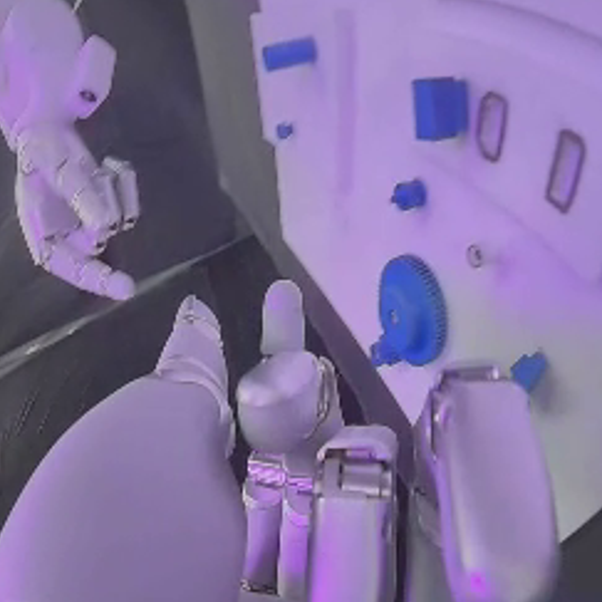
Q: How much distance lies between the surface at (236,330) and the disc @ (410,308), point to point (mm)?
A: 828
